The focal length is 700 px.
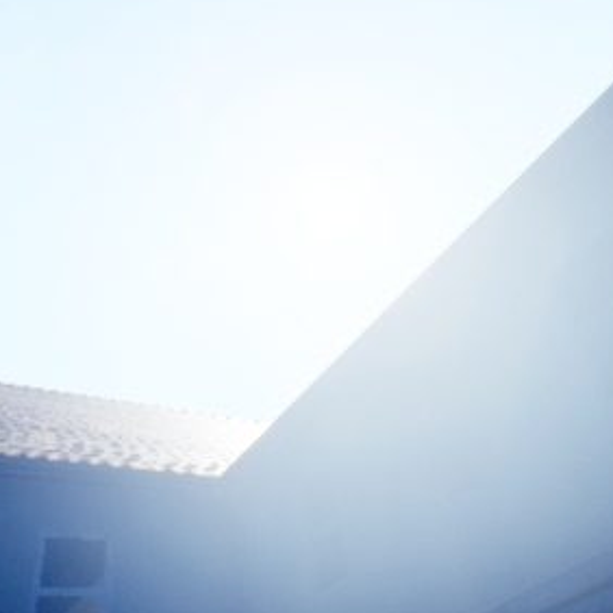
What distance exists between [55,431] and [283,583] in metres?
4.93

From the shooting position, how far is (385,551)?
8.17 m

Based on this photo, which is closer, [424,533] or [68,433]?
[424,533]

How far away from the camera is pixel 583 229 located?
6.57 m

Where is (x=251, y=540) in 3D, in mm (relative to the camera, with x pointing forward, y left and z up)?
(11000, 775, -3489)

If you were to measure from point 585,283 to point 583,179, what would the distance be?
820cm

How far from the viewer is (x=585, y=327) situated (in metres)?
6.33

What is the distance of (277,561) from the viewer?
10.2m

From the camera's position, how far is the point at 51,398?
15906 millimetres

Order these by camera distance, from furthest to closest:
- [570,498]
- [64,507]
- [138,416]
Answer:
[138,416], [64,507], [570,498]

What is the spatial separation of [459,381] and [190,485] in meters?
5.35

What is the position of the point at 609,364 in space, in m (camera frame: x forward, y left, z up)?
(14.87, -6.68, -1.24)

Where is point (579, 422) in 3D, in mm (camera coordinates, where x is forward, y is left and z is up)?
(6185, -2478, -1034)

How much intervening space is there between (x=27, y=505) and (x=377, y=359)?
5.25 meters

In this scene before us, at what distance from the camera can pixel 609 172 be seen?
642 cm

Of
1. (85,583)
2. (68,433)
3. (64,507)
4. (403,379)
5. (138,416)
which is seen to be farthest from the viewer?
(138,416)

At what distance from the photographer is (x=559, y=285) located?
14.5 metres

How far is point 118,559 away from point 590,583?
685 centimetres

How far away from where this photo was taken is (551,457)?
6387 millimetres

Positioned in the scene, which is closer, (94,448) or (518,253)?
(518,253)

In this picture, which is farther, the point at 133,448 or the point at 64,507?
the point at 133,448

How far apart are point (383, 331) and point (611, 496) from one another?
11.4 ft

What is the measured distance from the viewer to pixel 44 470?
10236 millimetres
